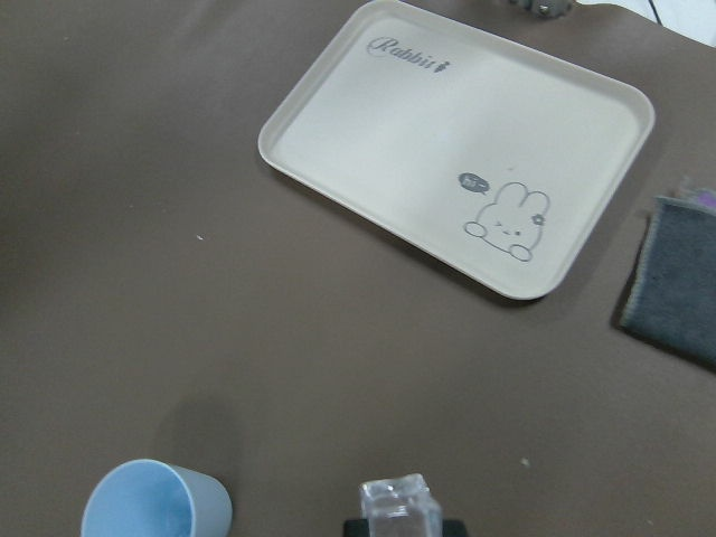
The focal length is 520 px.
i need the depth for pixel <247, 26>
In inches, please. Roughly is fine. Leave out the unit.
23
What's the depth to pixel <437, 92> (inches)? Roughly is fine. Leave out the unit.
19
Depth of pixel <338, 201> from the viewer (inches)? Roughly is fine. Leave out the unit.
18
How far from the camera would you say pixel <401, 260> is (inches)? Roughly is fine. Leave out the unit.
17
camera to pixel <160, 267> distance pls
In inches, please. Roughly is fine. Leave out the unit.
19
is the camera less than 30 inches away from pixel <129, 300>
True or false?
true
